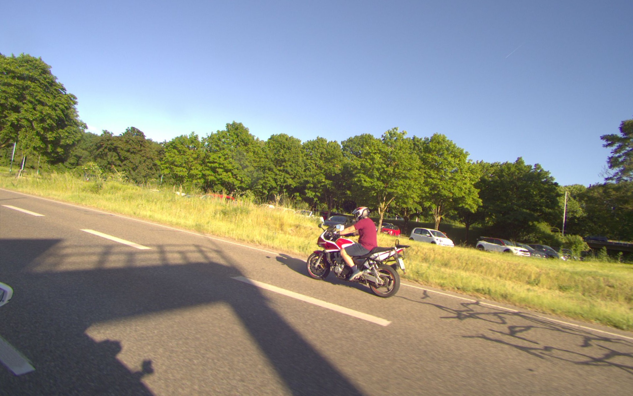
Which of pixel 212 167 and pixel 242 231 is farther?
pixel 212 167

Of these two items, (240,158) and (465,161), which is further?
(240,158)

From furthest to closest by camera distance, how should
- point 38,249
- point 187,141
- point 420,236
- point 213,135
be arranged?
point 213,135 → point 187,141 → point 420,236 → point 38,249

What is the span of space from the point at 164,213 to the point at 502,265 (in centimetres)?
1543

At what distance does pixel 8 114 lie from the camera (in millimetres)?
31552

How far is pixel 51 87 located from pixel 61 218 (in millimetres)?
33605

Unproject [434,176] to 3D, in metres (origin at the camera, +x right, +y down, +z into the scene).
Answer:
(12.66, -3.24, 35.53)

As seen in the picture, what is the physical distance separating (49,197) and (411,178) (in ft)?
95.2

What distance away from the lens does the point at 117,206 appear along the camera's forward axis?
55.4ft

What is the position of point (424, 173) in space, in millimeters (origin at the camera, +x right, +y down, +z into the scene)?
(12739, -3862, 38744)

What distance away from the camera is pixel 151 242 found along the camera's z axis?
9126mm

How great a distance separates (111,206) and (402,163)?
27686 mm

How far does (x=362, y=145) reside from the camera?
5745 cm

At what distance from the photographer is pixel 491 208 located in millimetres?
44005

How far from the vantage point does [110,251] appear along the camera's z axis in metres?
7.18

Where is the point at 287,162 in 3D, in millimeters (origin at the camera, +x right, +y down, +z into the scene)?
(-4170, -5991, 45215)

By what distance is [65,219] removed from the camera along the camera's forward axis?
1119cm

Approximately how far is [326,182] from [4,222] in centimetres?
3271

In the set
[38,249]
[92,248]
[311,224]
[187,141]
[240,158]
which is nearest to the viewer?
[38,249]

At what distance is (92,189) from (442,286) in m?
24.7

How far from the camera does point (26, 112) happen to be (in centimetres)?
3236

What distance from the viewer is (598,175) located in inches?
1386

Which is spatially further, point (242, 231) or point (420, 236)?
point (420, 236)
